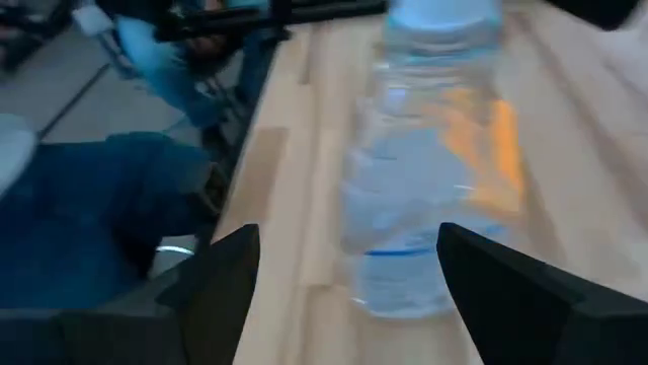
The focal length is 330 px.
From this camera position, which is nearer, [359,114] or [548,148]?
[548,148]

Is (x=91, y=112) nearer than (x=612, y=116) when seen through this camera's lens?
No

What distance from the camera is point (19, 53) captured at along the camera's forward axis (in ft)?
9.314

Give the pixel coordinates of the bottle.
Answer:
[420, 203]

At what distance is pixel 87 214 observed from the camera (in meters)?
0.525

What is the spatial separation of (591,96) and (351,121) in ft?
0.908

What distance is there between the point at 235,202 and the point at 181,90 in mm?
993

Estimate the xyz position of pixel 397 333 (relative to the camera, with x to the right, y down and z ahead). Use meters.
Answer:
(0.055, 0.110, 0.240)

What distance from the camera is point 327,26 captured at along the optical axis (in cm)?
58.8

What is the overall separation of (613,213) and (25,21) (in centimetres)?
416.5

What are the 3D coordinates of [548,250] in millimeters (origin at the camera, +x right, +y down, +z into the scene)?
(184, 55, 265)

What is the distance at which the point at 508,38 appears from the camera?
47.5cm

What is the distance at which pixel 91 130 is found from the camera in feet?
6.354

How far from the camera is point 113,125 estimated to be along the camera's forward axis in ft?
6.314

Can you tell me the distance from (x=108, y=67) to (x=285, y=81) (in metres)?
2.559

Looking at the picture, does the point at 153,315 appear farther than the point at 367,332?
No

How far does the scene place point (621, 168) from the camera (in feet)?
1.004

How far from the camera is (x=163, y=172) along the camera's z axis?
0.584 meters
